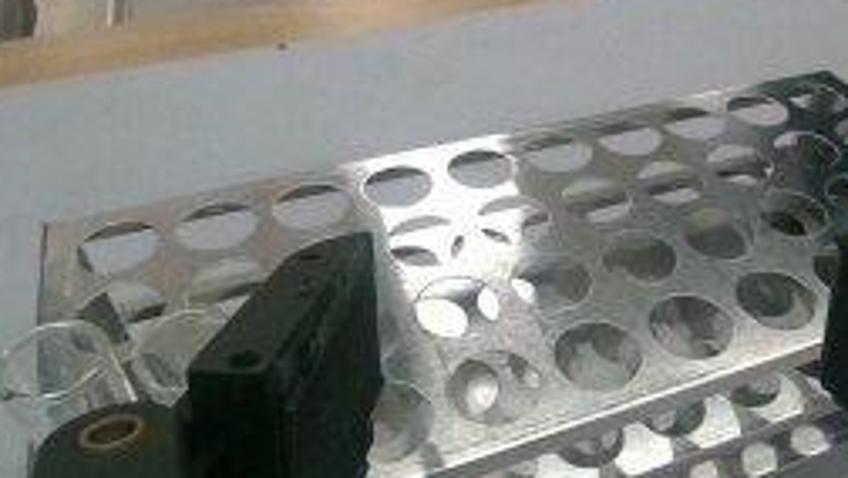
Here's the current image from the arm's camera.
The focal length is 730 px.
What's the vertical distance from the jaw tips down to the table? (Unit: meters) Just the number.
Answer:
0.117
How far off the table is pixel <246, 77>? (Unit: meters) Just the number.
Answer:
0.000
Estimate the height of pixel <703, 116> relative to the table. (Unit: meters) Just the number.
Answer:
0.071
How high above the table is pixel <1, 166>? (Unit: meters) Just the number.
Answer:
0.000
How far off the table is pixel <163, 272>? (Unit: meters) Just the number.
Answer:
0.075
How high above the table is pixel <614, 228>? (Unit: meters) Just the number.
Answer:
0.075
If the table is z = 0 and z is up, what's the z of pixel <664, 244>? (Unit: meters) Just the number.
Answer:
0.074
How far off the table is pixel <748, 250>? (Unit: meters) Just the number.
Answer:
0.074
